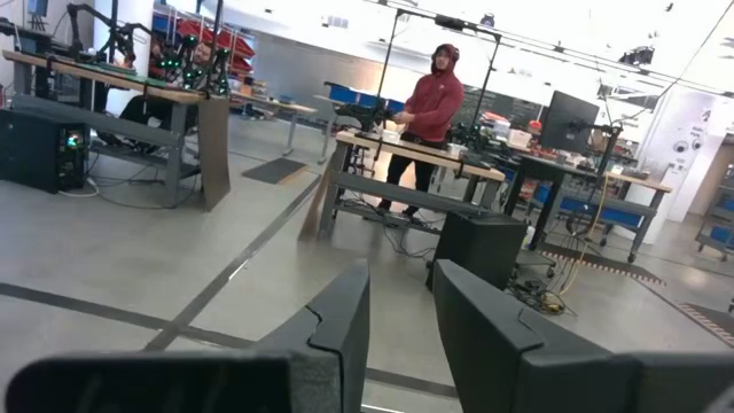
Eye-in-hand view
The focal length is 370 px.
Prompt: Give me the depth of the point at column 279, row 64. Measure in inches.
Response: 177.0 inches

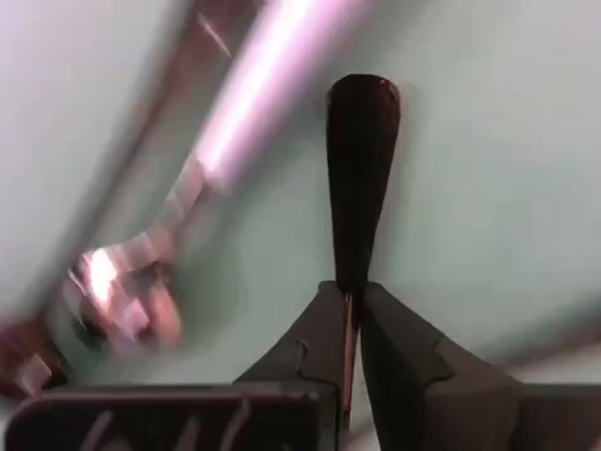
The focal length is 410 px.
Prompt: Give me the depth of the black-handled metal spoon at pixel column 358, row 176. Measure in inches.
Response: 3.7 inches

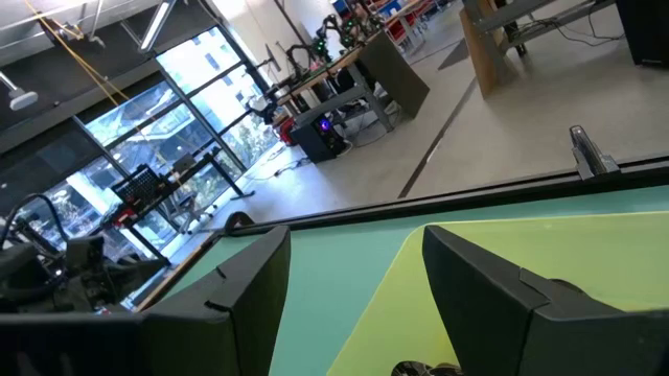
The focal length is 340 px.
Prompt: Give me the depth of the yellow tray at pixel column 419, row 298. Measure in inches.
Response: 10.7 inches

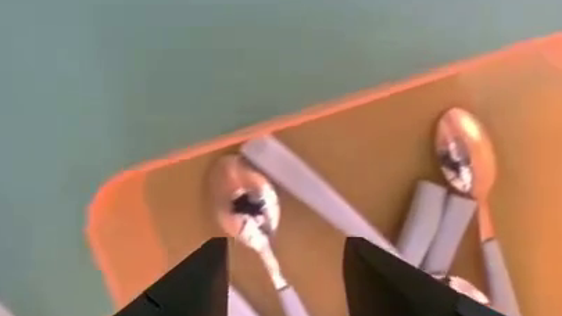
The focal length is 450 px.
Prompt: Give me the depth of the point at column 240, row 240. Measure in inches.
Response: 8.4 inches

